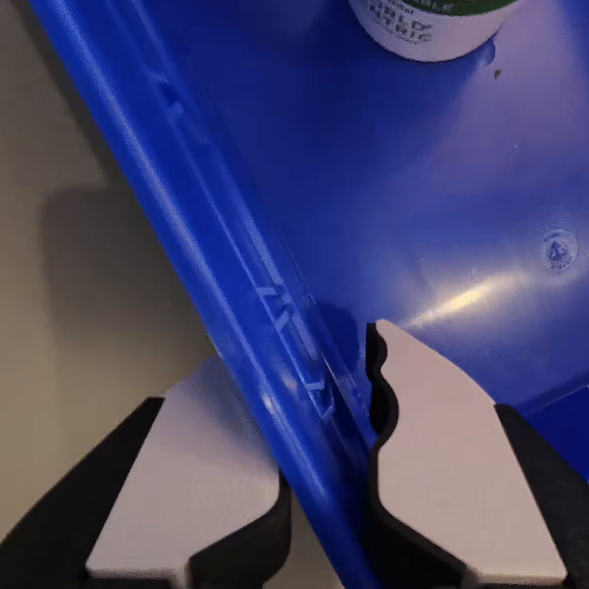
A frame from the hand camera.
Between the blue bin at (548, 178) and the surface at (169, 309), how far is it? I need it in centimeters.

14.9 cm

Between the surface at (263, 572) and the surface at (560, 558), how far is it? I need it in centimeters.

4.7 cm

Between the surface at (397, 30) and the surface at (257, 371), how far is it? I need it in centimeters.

11.8 cm

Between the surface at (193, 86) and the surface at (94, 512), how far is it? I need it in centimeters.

13.9 cm

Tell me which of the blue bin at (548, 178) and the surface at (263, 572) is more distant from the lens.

the blue bin at (548, 178)

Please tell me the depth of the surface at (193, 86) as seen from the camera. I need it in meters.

0.164 m

